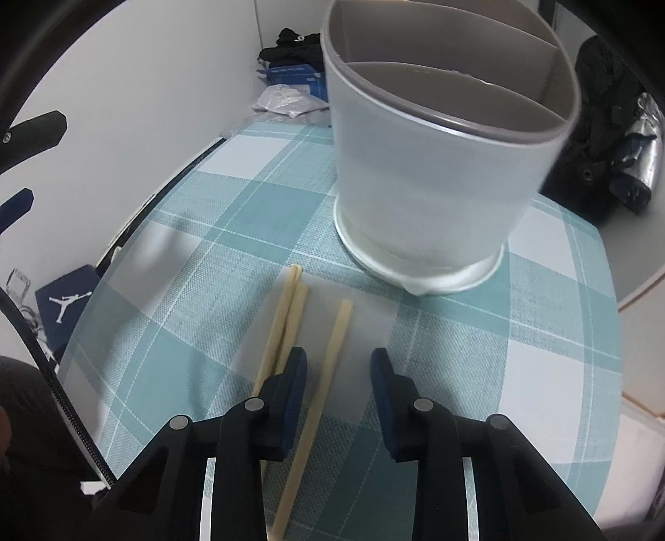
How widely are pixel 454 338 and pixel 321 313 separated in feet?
0.246

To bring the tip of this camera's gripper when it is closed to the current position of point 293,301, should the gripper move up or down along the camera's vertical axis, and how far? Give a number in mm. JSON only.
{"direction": "up", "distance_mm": 30}

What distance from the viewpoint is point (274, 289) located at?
0.147 metres

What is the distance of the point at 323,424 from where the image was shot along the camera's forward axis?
0.110 metres

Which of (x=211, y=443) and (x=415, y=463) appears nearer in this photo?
(x=211, y=443)

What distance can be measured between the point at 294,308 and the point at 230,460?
96mm

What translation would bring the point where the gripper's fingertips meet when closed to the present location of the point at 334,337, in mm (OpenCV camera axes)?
(-4, -11, 2)

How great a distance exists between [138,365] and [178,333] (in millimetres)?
39

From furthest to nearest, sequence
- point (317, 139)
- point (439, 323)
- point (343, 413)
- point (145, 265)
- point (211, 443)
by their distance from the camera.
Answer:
point (317, 139)
point (145, 265)
point (439, 323)
point (343, 413)
point (211, 443)

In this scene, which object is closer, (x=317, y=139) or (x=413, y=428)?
(x=413, y=428)

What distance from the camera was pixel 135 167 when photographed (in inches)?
24.21

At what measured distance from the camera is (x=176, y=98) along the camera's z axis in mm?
600

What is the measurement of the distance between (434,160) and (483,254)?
2.52 inches

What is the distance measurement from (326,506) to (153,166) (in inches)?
41.92

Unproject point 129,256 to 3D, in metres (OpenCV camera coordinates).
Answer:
(-0.179, -0.028, 0.163)

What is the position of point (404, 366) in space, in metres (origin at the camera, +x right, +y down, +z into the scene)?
(0.033, 0.039, 0.124)

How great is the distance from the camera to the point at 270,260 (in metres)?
0.157

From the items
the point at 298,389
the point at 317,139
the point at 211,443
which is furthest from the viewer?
the point at 317,139

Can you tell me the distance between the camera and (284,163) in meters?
0.210

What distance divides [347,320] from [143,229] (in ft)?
0.645

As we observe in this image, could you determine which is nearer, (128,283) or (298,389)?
(298,389)

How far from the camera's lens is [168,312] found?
0.457ft

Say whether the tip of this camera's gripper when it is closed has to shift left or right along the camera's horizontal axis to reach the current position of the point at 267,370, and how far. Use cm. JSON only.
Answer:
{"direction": "left", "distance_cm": 3.8}

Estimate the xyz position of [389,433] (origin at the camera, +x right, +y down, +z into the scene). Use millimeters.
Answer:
(16, 46, 71)

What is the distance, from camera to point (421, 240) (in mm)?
106

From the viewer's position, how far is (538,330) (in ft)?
0.419

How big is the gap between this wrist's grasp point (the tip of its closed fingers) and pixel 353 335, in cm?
1.4
